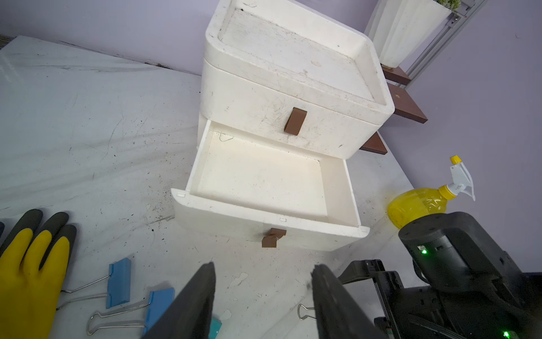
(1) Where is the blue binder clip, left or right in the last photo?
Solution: left
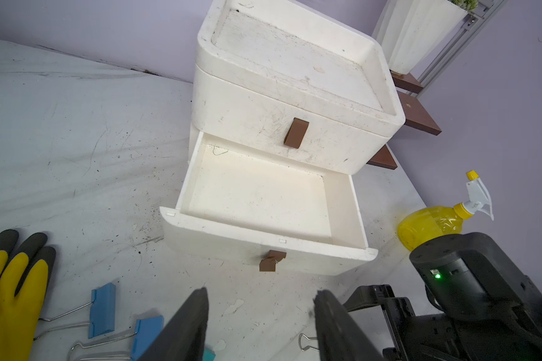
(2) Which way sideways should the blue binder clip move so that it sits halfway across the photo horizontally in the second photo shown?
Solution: right
